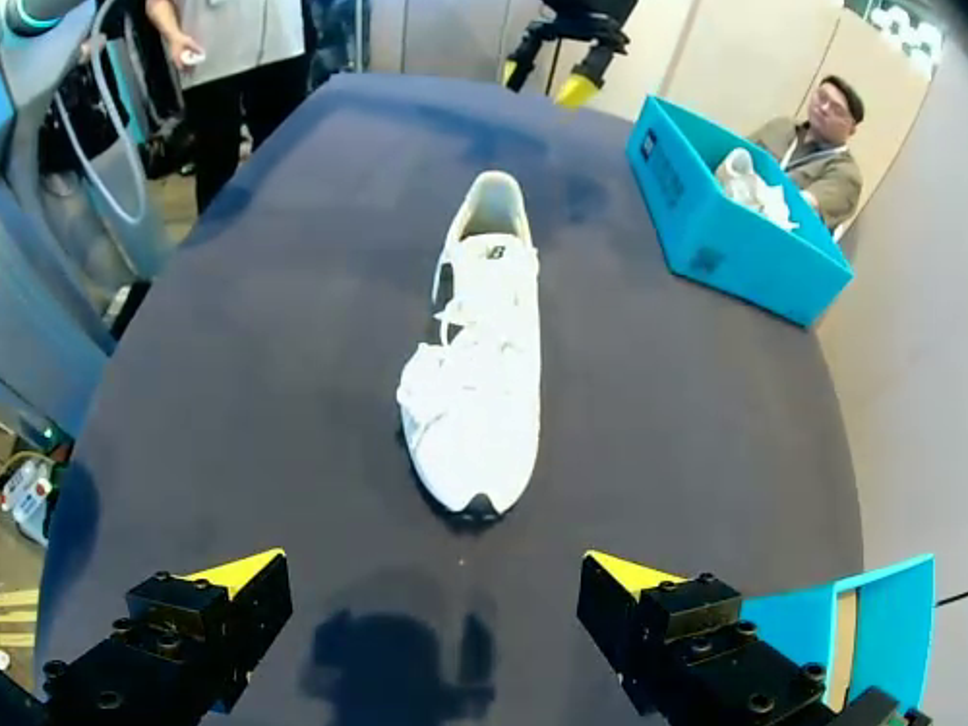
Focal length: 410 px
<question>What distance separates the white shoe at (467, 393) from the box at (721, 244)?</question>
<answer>They're about 40.8 cm apart.</answer>
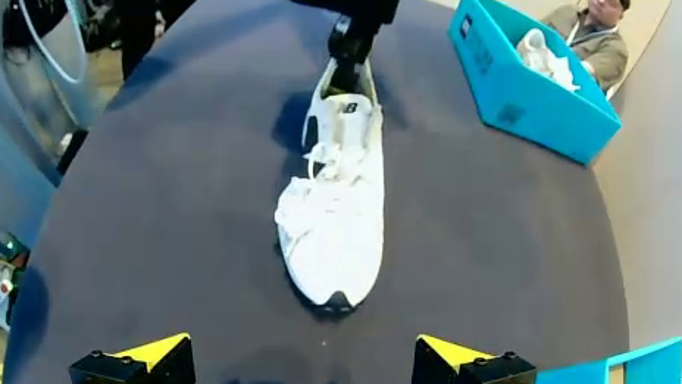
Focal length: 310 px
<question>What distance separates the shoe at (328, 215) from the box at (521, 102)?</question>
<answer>They're about 40.7 cm apart.</answer>
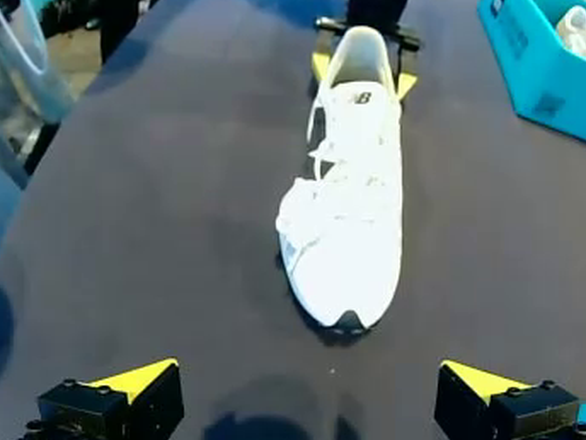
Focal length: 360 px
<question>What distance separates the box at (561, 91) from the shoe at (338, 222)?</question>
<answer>They're about 40.8 cm apart.</answer>
